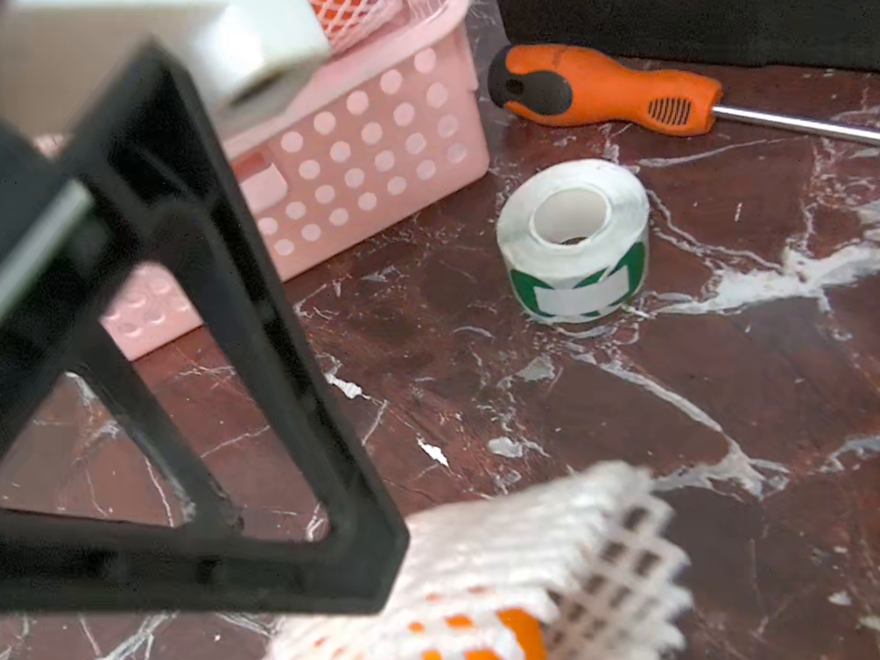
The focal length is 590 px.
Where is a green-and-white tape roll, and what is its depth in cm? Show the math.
Location: (575, 217)
Endpoints: (554, 166), (604, 314)
Span in pixels = √((604 - 554)² + (314 - 166)²) = 156 px
Real span ≈ 5.8 cm
Distance = focal length · real span / span in pixels = 590 · 5.8 / 156 = 21.9 cm
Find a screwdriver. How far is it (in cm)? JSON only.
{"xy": [564, 86], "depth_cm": 25.8}
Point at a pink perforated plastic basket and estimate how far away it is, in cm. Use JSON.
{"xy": [376, 140], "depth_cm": 24.7}
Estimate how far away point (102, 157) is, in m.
0.065
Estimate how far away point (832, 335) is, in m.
0.192
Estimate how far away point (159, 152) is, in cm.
7.4
